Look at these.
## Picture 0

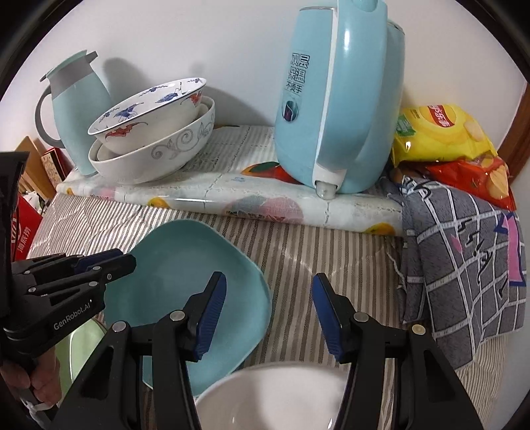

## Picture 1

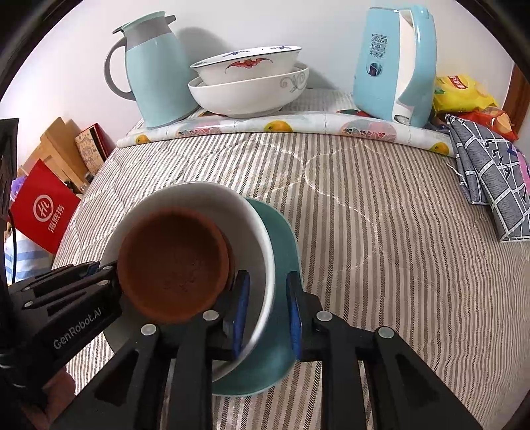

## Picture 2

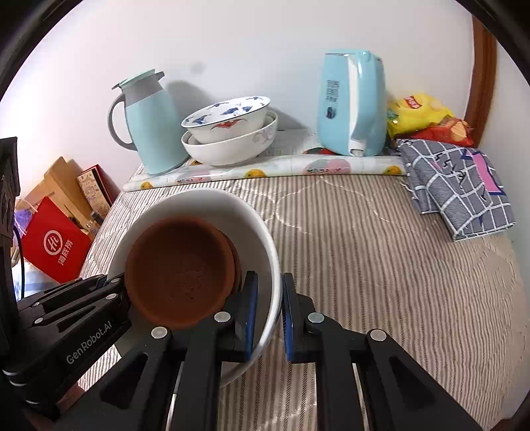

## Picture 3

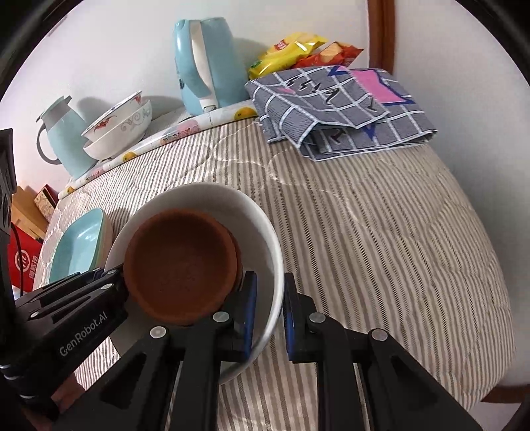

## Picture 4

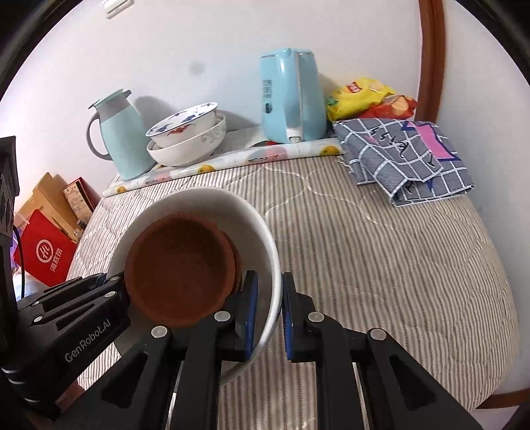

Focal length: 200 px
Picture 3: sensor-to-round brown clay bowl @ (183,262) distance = 12 centimetres
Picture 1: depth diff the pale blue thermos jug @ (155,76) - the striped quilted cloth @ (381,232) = 7 centimetres
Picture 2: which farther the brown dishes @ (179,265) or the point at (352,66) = the point at (352,66)
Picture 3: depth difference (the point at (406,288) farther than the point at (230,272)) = 4 centimetres
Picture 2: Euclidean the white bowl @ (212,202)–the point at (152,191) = 35 centimetres
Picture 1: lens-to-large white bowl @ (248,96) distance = 22 centimetres
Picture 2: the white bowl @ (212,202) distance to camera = 13 centimetres
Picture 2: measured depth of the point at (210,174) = 36 centimetres
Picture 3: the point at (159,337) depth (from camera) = 6 centimetres
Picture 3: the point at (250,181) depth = 24 centimetres
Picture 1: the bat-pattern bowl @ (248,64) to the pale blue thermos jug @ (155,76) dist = 18 centimetres
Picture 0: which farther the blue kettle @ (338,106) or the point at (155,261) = the point at (155,261)
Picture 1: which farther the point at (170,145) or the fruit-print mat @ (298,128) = the point at (170,145)
